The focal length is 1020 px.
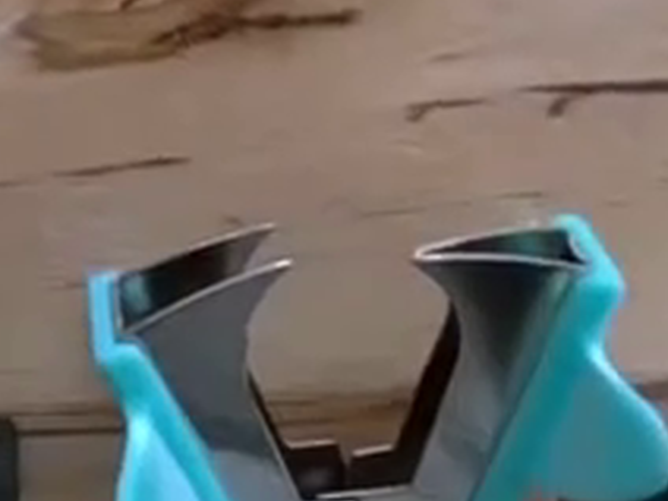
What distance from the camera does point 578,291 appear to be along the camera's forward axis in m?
0.098

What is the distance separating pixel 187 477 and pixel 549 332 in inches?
1.52

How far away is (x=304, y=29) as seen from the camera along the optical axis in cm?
10.1

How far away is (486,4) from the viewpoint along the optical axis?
0.342 feet

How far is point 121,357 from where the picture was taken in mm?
99

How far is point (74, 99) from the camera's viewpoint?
0.321 ft

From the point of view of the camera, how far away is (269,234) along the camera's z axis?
0.107 meters

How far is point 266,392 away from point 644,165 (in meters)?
0.047

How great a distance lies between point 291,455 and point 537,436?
0.084 feet

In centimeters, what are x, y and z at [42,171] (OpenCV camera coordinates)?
(-2.9, -0.8, 10.0)

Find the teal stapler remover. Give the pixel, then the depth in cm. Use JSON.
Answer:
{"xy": [363, 467], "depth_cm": 11.3}

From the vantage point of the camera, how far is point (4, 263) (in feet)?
0.333

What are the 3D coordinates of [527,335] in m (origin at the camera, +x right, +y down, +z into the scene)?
(0.018, 0.008, 0.102)

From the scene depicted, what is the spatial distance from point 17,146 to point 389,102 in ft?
0.123

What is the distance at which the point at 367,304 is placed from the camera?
0.112 m
